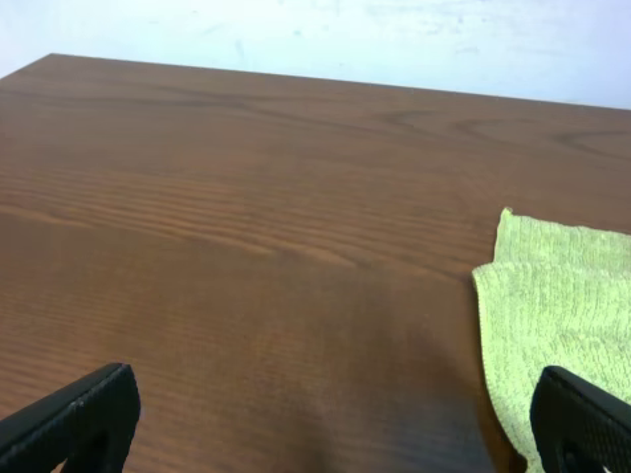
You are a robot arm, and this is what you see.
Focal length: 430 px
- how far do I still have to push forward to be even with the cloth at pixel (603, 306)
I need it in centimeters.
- around 17.3 centimeters
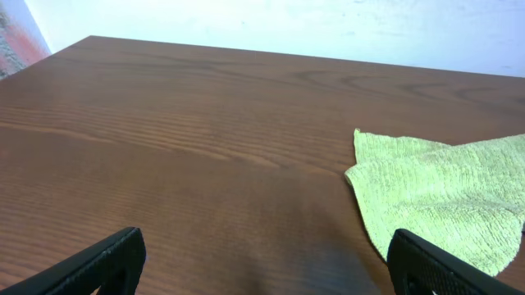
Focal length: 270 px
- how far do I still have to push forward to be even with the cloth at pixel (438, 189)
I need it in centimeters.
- around 17.6 centimeters
